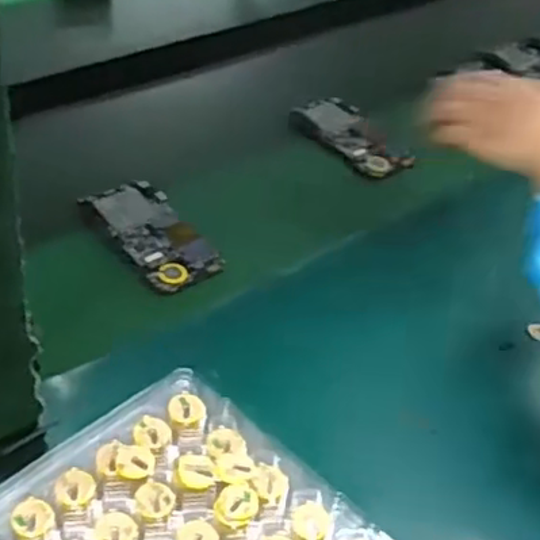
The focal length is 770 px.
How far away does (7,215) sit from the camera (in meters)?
0.327

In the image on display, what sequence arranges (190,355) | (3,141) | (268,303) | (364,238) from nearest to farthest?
1. (3,141)
2. (190,355)
3. (268,303)
4. (364,238)

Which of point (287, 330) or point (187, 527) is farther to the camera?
point (287, 330)

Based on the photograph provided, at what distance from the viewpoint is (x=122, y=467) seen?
1.280ft

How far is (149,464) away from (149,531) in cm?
3.6

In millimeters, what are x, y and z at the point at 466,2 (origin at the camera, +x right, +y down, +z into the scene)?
(252, -341, 1030)

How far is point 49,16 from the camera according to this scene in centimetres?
88.0

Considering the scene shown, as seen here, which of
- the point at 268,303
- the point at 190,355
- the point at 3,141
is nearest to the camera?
the point at 3,141

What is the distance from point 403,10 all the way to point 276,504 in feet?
2.431

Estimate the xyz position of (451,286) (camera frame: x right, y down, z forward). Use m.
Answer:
(0.145, 0.014, 0.620)

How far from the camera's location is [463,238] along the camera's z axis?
2.171 ft

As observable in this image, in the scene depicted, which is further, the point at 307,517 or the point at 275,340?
the point at 275,340

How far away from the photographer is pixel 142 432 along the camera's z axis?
16.13 inches

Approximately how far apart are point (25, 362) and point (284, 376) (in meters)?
0.201

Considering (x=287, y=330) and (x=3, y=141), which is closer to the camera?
(x=3, y=141)

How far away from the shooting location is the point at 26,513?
1.200 ft

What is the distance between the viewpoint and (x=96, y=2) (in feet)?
2.970

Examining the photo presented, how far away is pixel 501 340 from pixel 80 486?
34.5 cm

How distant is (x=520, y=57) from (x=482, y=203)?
316mm

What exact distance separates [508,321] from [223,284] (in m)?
0.222

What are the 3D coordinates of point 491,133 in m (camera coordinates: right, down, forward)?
(0.168, -0.102, 0.599)

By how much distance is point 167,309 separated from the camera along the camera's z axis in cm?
55.8

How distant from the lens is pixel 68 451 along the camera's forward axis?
1.314 ft
